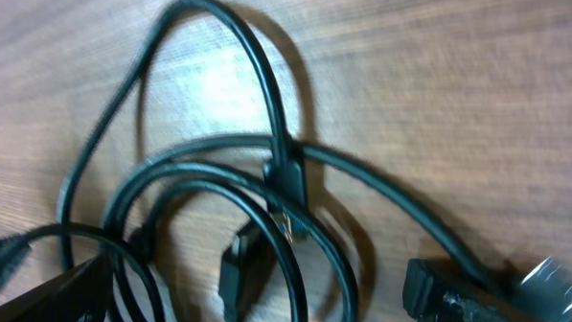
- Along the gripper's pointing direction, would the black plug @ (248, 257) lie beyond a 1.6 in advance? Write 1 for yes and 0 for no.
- 0
